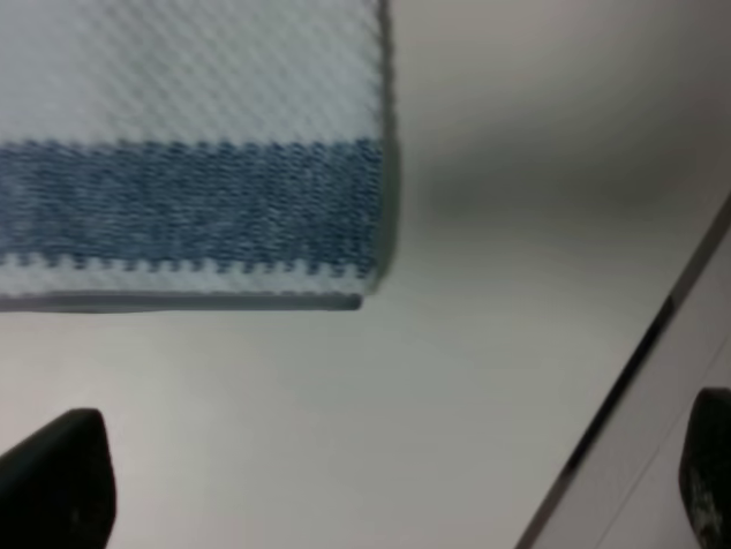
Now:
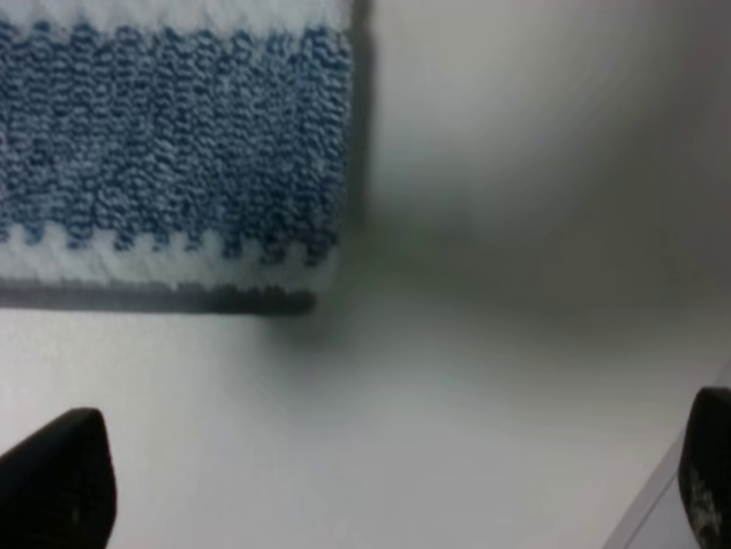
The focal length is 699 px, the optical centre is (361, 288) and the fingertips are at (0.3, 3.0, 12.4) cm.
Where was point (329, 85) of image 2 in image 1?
[370, 172]
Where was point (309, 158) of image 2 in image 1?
[359, 214]
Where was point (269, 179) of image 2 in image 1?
[334, 227]
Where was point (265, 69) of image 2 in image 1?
[332, 164]
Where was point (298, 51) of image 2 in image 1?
[351, 152]
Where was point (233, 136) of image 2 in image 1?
[312, 203]
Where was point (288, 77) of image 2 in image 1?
[346, 168]
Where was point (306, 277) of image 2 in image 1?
[356, 285]
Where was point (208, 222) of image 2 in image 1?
[298, 254]
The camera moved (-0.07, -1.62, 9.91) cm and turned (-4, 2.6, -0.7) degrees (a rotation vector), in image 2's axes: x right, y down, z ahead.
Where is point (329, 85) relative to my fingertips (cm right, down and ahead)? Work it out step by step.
Match in image 1: (370, 172)
Lens distortion: small
Corrected for the turn = (370, 172) rotated by (4, -2.6, 0.7) degrees = (340, 121)
Disparity in y = 121 - 85 = 36 px
Pixels from centre = 121 - 288 = -167 px
Depth = (focal length × move down - pixels from centre × move ahead) / disparity = (699 × (-1.62) - (-167) × 9.91) / 36 = (-1132.38 - (-1654.97)) / 36 = 522.59 / 36 = 14.5 cm
Right of the camera = (x - centre x) × depth / focal length = (329 - 361) × 14.5 / 699 = -0.7 cm
Down from the camera = (y - centre y) × depth / focal length = (85 - 288) × 14.5 / 699 = -4.2 cm
From the fingertips = (right, down, depth) - fingertips = (-0.7, -4.2, 14.5) - (0.3, 3.0, 12.4) = (-1.0, -7.2, 2.1) cm
Would the fingertips close on that exact spot? no
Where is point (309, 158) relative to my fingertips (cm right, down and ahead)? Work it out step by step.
Match in image 1: (359, 214)
Lens distortion: small
Corrected for the turn = (359, 214) rotated by (4, -2.6, 0.7) degrees = (328, 164)
Disparity in x = 328 - 309 = 19 px
Pixels from centre = 328 - 361 = -33 px
Depth = (focal length × move right - pixels from centre × move ahead) / disparity = (699 × (-0.07) - (-33) × 9.91) / 19 = (-48.93 - (-327.03)) / 19 = 278.1 / 19 = 14.6 cm
Right of the camera = (x - centre x) × depth / focal length = (309 - 361) × 14.6 / 699 = -1.1 cm
Down from the camera = (y - centre y) × depth / focal length = (158 - 288) × 14.6 / 699 = -2.7 cm
From the fingertips = (right, down, depth) - fingertips = (-1.1, -2.7, 14.6) - (0.3, 3.0, 12.4) = (-1.4, -5.7, 2.2) cm
Would the fingertips close on that exact spot? no
